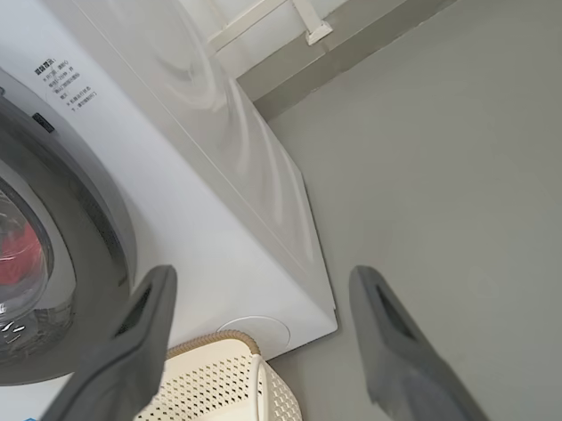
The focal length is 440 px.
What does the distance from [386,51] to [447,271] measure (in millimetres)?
660

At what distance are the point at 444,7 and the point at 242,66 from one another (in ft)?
1.749

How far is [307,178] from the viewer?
91.1cm

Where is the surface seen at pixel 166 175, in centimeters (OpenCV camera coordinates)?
(-11.3, -3.4, 42.4)

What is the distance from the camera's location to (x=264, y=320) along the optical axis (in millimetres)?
581

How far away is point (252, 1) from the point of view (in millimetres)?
1127

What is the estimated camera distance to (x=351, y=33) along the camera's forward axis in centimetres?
105.9

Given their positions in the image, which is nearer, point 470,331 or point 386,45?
point 470,331

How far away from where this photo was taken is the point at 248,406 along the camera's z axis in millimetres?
622

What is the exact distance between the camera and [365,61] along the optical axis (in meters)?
1.085

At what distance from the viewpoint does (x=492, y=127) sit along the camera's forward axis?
0.715 metres

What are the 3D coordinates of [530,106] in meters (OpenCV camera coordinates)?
(0.385, -0.162, 0.700)

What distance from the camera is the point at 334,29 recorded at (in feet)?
3.693

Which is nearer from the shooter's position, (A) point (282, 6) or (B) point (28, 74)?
(B) point (28, 74)

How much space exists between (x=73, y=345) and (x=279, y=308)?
0.841ft

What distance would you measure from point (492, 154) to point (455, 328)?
287mm

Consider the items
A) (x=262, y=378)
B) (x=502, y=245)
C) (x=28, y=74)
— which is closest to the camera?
(x=28, y=74)

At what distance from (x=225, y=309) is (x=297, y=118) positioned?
2.141 feet

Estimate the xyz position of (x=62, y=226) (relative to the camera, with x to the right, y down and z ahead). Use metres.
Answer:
(-0.208, 0.016, 0.400)

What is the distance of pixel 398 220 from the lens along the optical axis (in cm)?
70.0

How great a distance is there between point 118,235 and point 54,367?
0.247 m

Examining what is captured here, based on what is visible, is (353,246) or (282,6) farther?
(282,6)

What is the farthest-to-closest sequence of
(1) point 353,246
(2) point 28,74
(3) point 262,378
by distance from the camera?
(1) point 353,246 > (3) point 262,378 > (2) point 28,74
